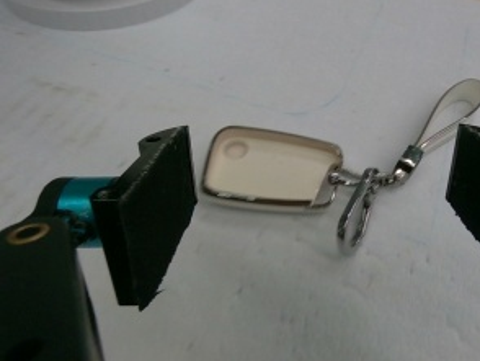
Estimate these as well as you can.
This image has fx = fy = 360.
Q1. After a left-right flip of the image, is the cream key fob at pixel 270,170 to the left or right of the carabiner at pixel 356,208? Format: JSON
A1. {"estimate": "right"}

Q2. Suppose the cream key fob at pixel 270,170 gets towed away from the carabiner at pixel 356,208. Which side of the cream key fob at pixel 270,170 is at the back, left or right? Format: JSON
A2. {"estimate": "right"}

